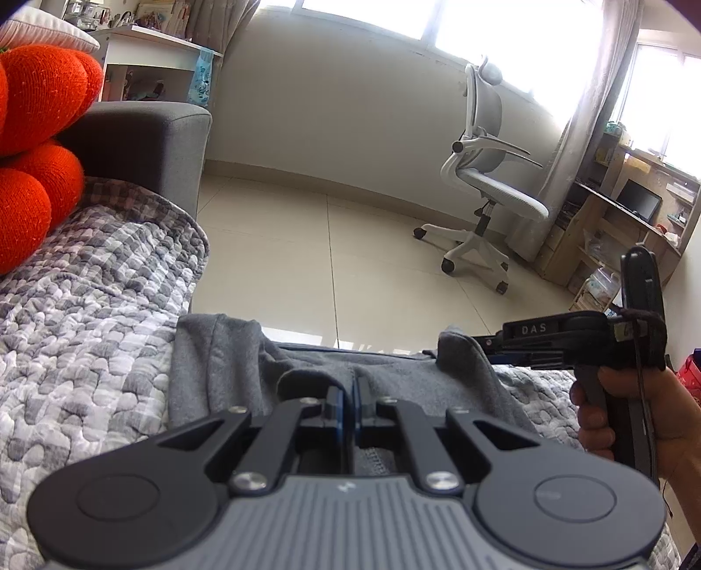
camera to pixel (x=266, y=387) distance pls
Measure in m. 0.194
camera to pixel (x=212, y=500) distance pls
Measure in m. 0.051
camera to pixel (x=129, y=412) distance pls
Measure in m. 0.147
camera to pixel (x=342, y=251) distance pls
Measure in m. 1.344
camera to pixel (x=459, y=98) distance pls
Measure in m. 1.576
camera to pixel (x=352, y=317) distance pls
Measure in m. 1.001
